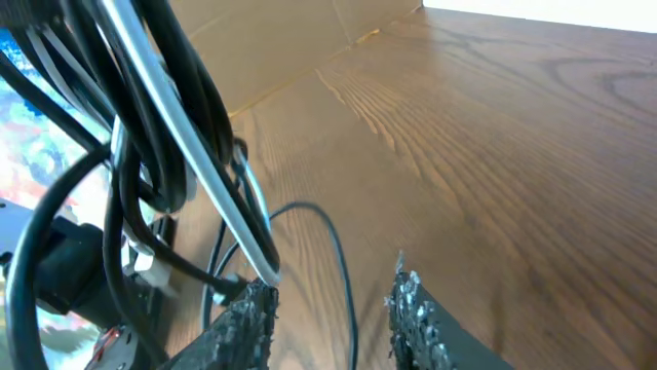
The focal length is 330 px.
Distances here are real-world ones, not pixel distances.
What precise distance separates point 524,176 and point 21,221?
0.523 m

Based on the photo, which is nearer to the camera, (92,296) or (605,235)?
(605,235)

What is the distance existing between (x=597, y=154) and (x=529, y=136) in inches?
2.80

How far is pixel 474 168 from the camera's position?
385 mm

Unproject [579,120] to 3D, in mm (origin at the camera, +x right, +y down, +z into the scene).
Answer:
(283, -69, 366)

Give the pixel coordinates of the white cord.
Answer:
(205, 176)

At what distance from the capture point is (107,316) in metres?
0.396

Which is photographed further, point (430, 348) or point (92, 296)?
point (92, 296)

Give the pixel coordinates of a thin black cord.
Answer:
(339, 256)

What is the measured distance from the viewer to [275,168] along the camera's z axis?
0.593 metres

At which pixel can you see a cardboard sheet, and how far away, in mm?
[277,41], 846 mm

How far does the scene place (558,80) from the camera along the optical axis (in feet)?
1.408

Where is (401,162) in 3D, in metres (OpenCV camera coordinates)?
(0.103, -0.027, 0.448)

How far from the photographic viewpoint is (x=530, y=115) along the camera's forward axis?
1.331 feet

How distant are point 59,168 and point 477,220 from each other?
1004mm

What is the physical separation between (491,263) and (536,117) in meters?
0.213

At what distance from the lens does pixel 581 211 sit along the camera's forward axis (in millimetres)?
292

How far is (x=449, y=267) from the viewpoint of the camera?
308mm

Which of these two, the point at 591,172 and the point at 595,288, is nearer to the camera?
the point at 595,288

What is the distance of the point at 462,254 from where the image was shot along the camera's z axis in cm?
31.2
